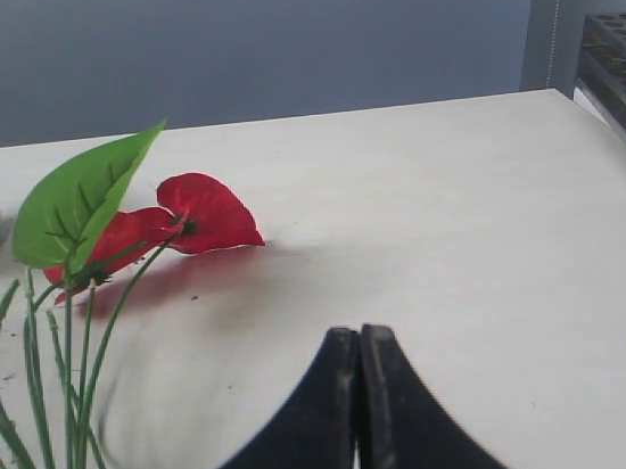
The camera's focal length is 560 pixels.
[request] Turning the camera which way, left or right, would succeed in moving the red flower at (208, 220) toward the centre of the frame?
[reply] Left
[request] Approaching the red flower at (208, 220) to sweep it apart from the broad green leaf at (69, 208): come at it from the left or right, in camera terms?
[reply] Left
